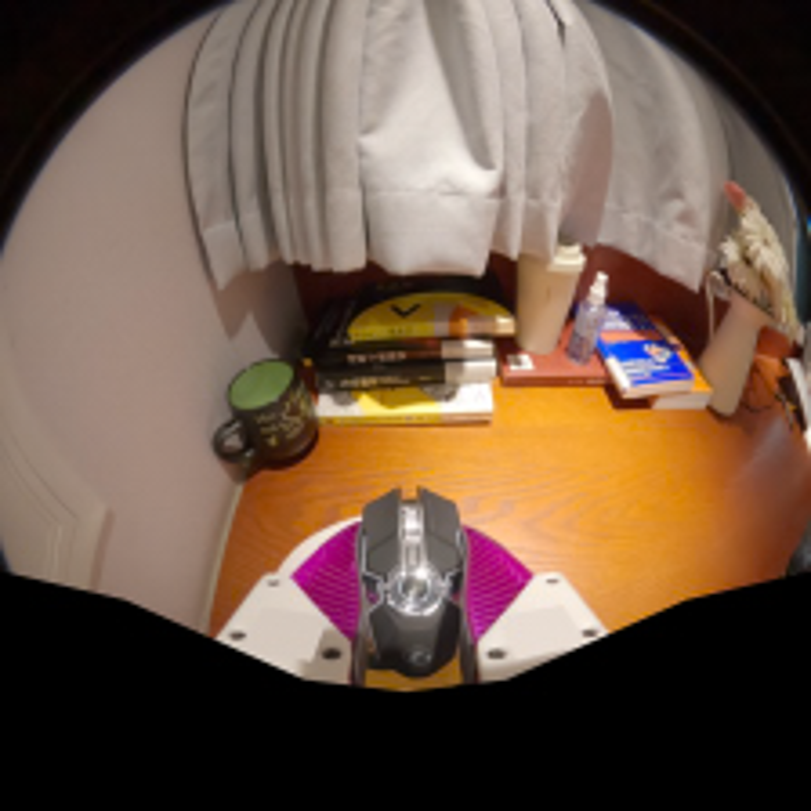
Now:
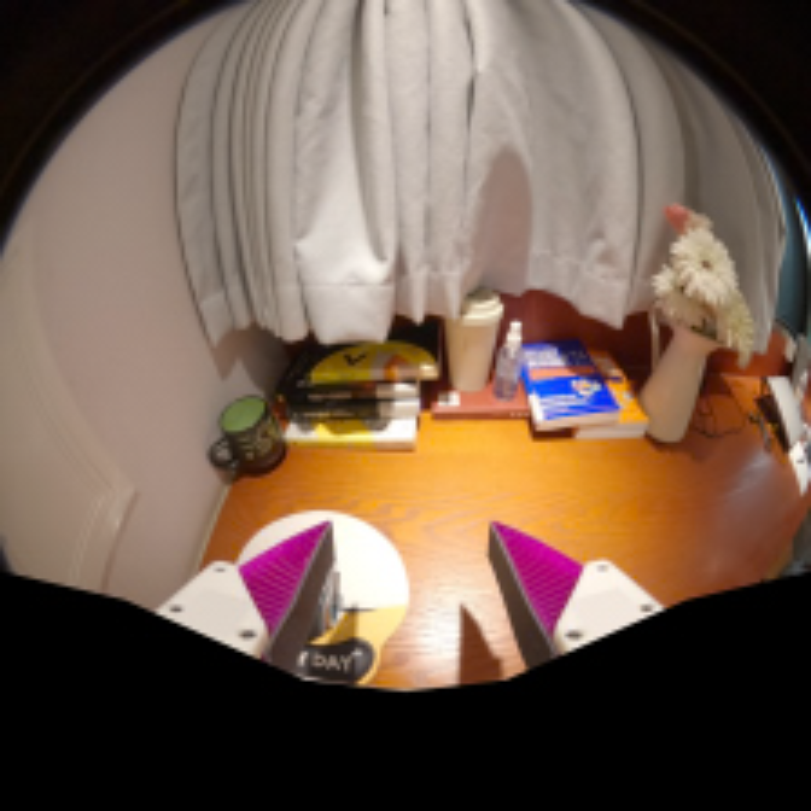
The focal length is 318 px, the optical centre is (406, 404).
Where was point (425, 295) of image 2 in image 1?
[522, 225]
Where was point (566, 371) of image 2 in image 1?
[635, 334]
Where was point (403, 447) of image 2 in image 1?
[478, 419]
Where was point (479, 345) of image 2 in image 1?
[561, 298]
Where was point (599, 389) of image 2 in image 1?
[670, 355]
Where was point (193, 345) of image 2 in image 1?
[192, 289]
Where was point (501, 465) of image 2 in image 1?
[591, 439]
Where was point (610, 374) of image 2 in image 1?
[670, 342]
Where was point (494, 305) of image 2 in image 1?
[576, 253]
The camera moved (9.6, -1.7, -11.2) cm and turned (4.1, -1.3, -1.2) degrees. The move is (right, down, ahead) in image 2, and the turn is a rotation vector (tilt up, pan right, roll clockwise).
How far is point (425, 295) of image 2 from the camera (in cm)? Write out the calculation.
Match in image 1: (522, 225)
Lens distortion: too large to triangulate
Depth by eye ≈ 37.0 cm
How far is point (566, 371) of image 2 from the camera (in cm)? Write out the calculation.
Match in image 1: (635, 334)
Lens distortion: too large to triangulate
Depth by eye ≈ 50.9 cm
